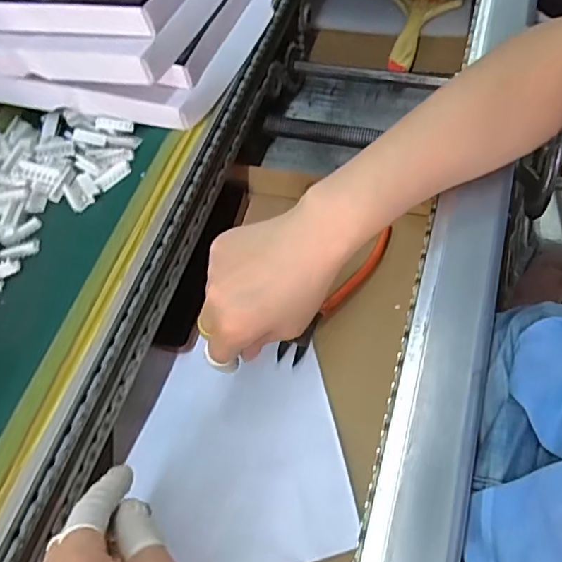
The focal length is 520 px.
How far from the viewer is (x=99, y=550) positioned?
271mm

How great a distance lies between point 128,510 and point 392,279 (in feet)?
0.82

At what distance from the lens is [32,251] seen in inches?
15.82

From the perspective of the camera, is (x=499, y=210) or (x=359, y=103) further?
(x=359, y=103)

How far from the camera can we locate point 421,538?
0.27m

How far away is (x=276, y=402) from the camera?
0.42m

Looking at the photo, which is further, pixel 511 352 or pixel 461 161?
pixel 511 352

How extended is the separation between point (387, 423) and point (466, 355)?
0.06 m

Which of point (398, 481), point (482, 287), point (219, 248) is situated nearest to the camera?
point (398, 481)

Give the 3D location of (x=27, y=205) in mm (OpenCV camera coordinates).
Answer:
(-185, -58, 417)

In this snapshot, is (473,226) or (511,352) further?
(511,352)

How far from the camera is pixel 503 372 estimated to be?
0.43m

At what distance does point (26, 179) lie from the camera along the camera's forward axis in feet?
1.35

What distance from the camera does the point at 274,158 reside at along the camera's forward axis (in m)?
0.55

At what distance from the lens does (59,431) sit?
1.122 feet

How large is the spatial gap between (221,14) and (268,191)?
16.2 cm

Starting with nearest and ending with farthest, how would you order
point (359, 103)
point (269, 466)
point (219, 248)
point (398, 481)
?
point (398, 481)
point (219, 248)
point (269, 466)
point (359, 103)

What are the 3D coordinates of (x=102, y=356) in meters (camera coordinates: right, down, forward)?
(-0.112, 0.047, 0.361)

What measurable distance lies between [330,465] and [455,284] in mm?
173

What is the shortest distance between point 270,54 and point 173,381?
1.024 feet

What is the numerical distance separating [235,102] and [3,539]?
13.44 inches

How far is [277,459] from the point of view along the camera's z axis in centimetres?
40.3

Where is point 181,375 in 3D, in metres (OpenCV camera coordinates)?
(-0.079, 0.077, 0.450)
